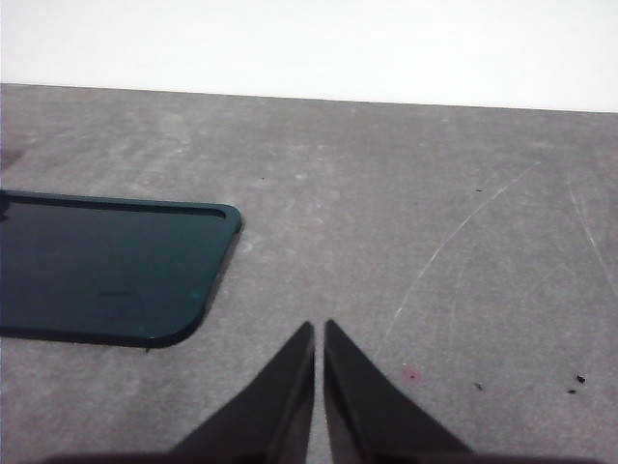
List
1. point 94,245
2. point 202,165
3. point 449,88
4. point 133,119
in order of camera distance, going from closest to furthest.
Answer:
point 94,245
point 202,165
point 133,119
point 449,88

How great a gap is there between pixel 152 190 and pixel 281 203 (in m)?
0.129

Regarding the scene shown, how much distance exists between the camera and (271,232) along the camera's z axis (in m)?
0.374

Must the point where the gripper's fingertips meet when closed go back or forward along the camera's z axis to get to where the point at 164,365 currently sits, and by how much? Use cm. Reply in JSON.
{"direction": "forward", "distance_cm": 13.1}

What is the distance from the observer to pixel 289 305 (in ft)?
0.982

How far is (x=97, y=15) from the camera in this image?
25.50 inches

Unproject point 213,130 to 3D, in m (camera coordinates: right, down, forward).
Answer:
(-0.134, -0.130, 0.568)

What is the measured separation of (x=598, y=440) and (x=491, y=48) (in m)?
0.562

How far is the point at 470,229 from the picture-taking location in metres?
0.387

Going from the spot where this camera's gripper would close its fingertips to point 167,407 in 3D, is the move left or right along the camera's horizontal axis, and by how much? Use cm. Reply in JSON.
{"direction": "left", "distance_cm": 8.0}

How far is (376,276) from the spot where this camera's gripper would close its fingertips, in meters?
0.209

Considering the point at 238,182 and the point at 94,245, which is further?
the point at 238,182

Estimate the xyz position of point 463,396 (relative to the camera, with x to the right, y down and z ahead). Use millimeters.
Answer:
(81, 92, 242)

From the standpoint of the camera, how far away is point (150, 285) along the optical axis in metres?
0.307

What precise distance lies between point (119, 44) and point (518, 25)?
58.5cm

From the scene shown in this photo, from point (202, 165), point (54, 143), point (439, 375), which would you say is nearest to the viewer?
point (439, 375)

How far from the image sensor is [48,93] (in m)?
0.679

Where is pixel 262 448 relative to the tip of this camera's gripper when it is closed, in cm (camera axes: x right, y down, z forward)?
(-0.9, 0.4, -5.6)

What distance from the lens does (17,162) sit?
47.3cm

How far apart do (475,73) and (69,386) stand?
63.9 centimetres

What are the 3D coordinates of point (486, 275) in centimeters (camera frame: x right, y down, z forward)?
(12.9, 3.4, 33.3)

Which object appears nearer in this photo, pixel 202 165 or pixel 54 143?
pixel 202 165

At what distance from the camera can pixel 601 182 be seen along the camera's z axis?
47.2cm

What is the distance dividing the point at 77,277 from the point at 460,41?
57.9 cm

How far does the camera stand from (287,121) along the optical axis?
0.609 meters

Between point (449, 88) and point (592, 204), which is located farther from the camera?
point (449, 88)

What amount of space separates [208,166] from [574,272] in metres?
0.362
